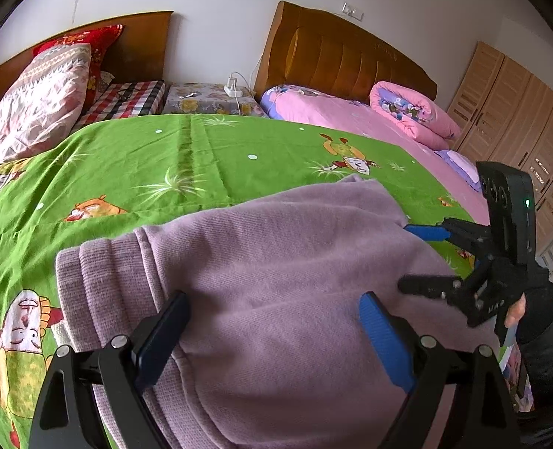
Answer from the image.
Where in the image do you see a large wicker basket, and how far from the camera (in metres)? I can't see the large wicker basket here.
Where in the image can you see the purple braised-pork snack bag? I can't find the purple braised-pork snack bag in this picture.
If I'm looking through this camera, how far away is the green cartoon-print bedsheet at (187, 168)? The green cartoon-print bedsheet at (187, 168) lies at roughly 0.250 m from the camera.
